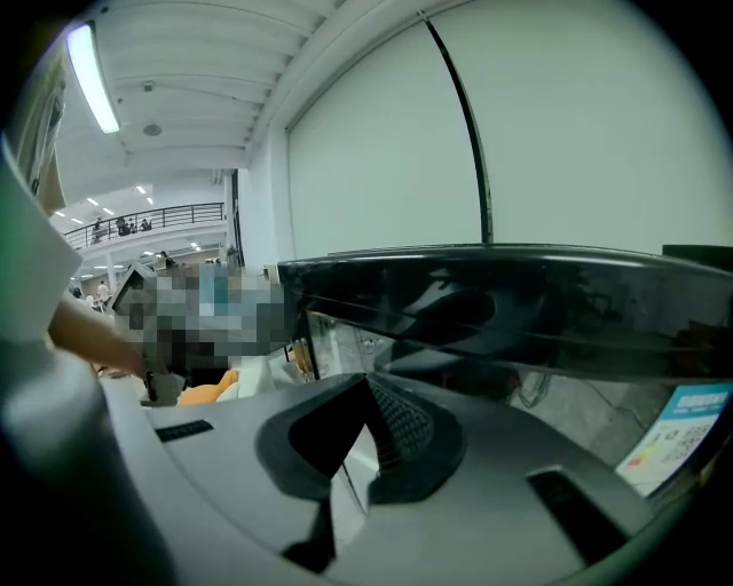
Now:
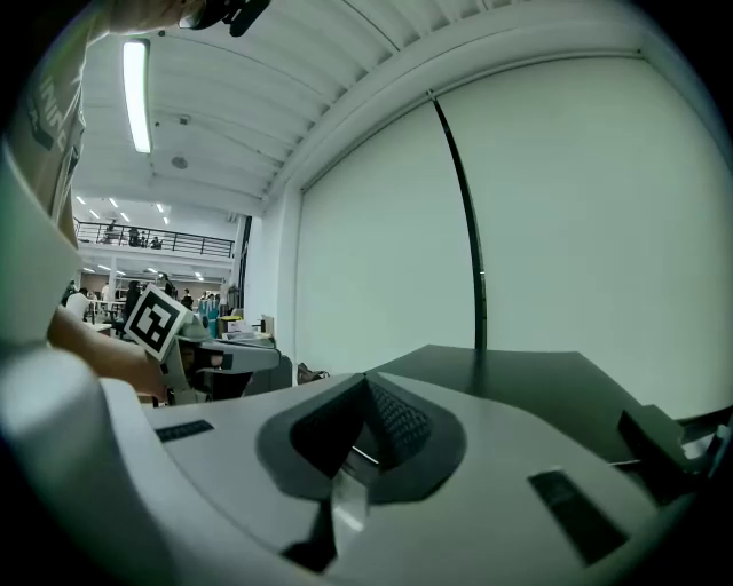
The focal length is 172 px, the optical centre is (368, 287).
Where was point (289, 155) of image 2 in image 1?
[268, 95]
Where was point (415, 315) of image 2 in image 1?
[418, 236]
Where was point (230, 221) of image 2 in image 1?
[216, 183]
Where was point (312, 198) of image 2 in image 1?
[298, 137]
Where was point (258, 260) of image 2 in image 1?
[251, 213]
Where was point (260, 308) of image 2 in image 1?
[261, 260]
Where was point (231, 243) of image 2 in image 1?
[221, 204]
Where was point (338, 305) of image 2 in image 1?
[338, 239]
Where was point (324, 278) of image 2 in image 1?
[321, 215]
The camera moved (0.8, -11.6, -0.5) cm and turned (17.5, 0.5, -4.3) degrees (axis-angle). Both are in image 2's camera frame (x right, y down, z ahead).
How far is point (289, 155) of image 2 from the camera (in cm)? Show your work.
Same point in image 1: (268, 95)
Lens distortion: too large to triangulate
Depth: about 167.1 cm
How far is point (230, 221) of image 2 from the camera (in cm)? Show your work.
Same point in image 1: (216, 183)
Lens distortion: too large to triangulate
Depth: about 606.7 cm
